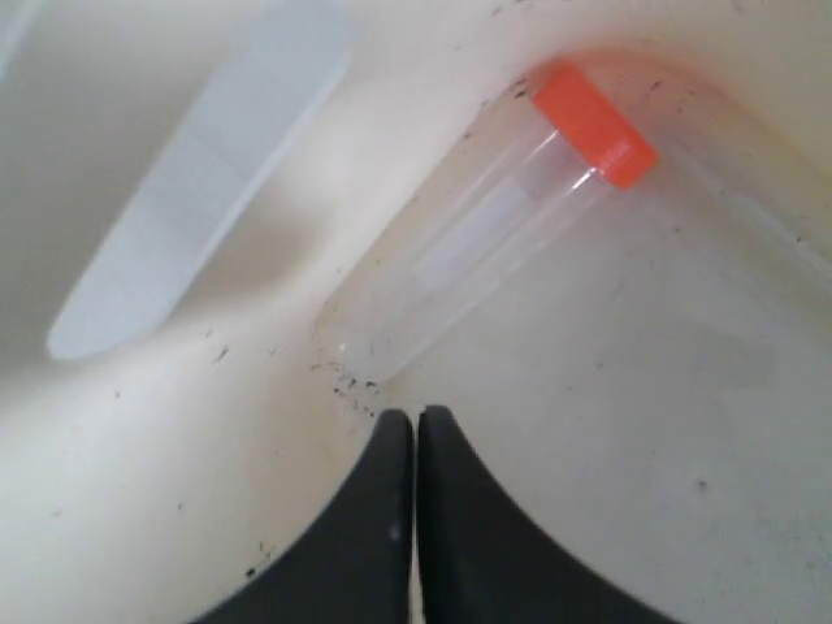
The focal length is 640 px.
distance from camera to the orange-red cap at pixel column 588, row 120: 17.1 centimeters
